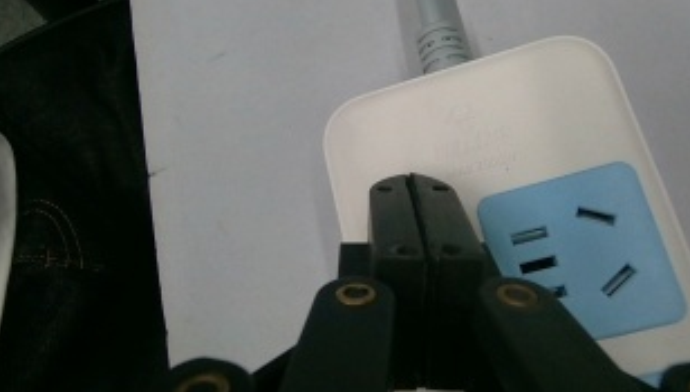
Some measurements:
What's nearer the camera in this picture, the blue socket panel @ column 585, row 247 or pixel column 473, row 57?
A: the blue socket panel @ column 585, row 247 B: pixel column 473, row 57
A
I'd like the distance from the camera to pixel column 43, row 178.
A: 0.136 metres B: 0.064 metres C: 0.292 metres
C
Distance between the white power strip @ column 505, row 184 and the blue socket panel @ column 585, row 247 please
0.021 metres
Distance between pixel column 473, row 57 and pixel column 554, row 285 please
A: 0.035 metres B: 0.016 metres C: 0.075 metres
C
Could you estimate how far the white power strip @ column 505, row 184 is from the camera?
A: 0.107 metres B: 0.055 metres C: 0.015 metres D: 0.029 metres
A
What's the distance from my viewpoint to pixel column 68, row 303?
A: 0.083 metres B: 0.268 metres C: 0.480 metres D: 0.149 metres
B
